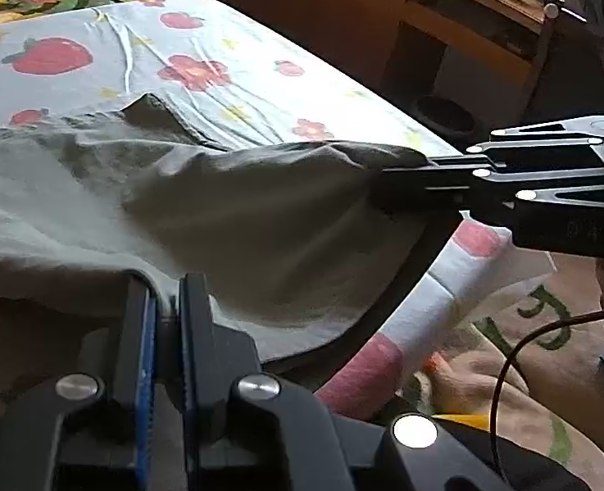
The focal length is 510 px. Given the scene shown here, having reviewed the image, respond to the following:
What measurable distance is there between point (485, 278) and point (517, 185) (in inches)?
6.98

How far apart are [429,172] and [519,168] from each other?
57mm

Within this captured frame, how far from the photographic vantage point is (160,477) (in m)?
0.185

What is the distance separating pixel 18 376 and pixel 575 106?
1084mm

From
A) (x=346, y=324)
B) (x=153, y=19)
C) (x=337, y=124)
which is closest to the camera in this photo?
(x=346, y=324)

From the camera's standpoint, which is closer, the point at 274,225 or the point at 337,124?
the point at 274,225

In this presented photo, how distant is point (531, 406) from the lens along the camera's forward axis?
0.546 meters

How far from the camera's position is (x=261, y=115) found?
1.312ft

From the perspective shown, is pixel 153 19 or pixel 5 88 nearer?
pixel 5 88

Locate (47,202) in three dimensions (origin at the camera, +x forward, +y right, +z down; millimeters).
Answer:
(220, -122, -18)

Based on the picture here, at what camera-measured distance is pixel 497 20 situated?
122.8 centimetres

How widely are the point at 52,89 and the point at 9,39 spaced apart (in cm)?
11.0

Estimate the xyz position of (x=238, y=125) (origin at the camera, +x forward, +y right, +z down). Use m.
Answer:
(0.380, -0.049, -0.093)

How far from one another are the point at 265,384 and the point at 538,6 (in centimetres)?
147.6

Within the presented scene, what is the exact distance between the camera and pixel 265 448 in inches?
2.97

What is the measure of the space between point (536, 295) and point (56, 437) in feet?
2.425

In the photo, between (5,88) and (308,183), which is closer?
(308,183)

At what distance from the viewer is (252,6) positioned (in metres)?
1.682

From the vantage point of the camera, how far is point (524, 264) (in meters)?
0.382

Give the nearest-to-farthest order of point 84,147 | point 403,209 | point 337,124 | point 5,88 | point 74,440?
1. point 74,440
2. point 403,209
3. point 84,147
4. point 5,88
5. point 337,124

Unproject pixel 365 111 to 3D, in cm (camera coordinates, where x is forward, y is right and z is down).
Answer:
(45.1, 6.2, -12.0)

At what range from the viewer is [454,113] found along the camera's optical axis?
170.9 centimetres

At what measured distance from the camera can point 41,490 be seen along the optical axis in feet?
0.178
